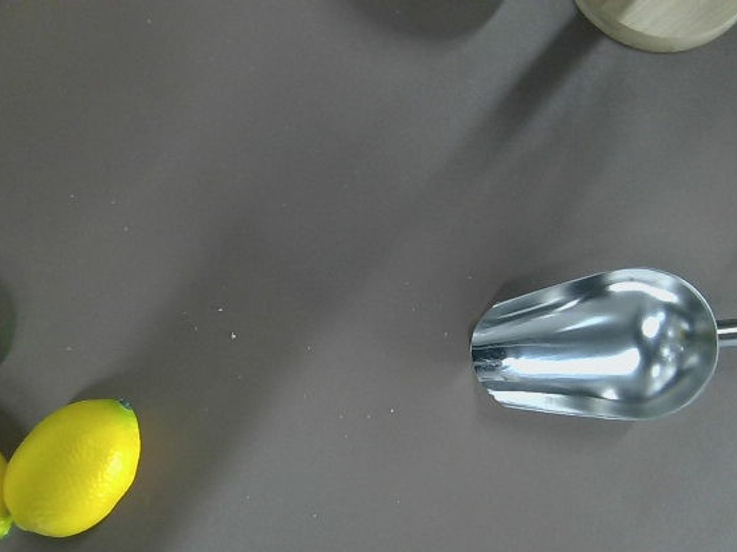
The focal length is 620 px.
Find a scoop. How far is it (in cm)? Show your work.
Pixel: (618, 345)
Opposite edges: (629, 269), (629, 420)
Apparent span = 420 - 269 = 151 px
Real span ≈ 9.8 cm
Distance = focal length × real span / apparent span = 620 × 9.8 / 151 = 40.2 cm
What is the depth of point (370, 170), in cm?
42.1
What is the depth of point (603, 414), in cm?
40.8
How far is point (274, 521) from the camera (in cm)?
41.3
